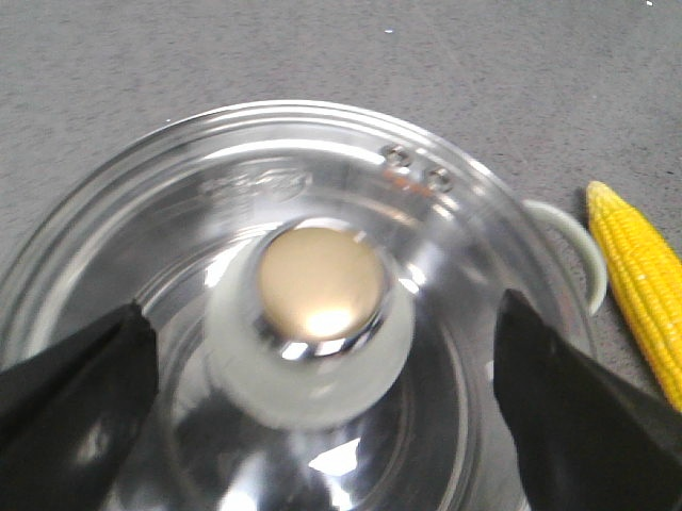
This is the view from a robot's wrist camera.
The camera depth at the spot at 118,168 is 23 centimetres.
In this image, the depth of the spot at 253,193 is roughly 27 centimetres.
The distance separating the spot at 586,184 and the spot at 90,190 is roughly 38 centimetres.
The estimated distance from the spot at 558,170 to the spot at 253,193 is 29 centimetres.
Of the two, the spot at 558,170 and the spot at 90,190, the farther is the spot at 558,170.
The camera is separated from the spot at 136,251 by 25 centimetres.
The estimated depth of the spot at 586,184 from the camera is 44 centimetres.
The direct distance between the spot at 136,251 and the spot at 118,168 works out to 4 centimetres.
